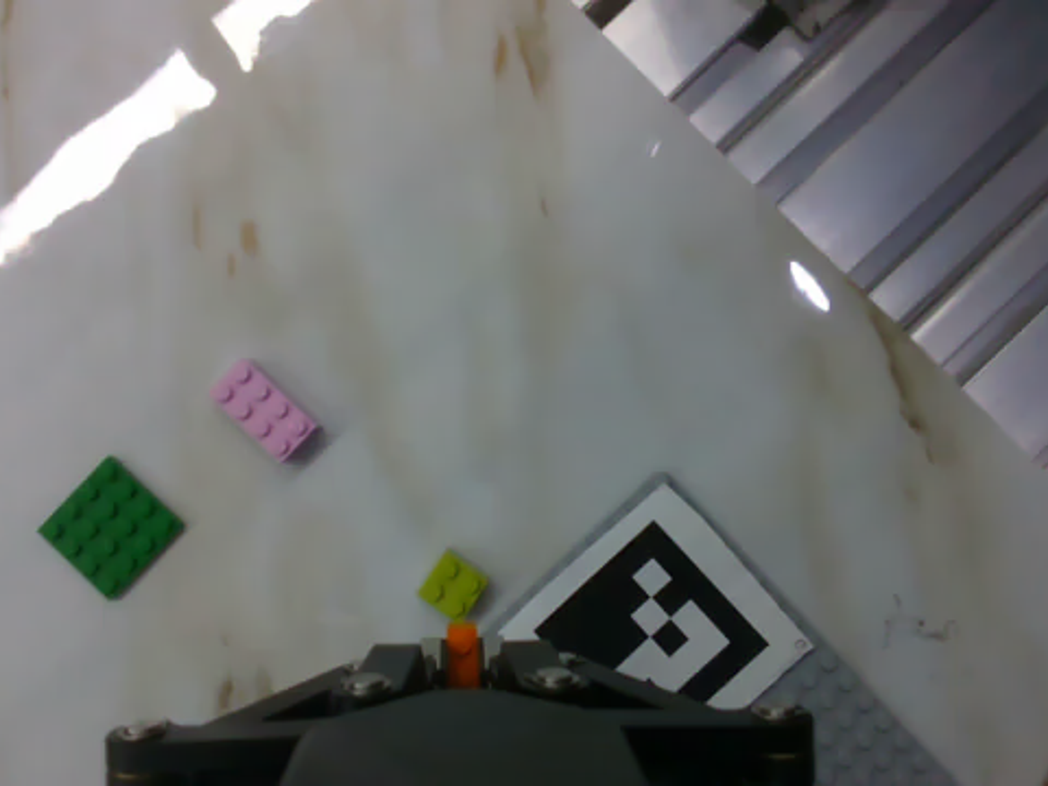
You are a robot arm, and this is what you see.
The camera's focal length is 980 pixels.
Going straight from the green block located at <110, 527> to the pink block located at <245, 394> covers 6.0 centimetres.
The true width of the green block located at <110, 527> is 3.3 centimetres.
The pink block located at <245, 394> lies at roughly 30.2 centimetres from the camera.
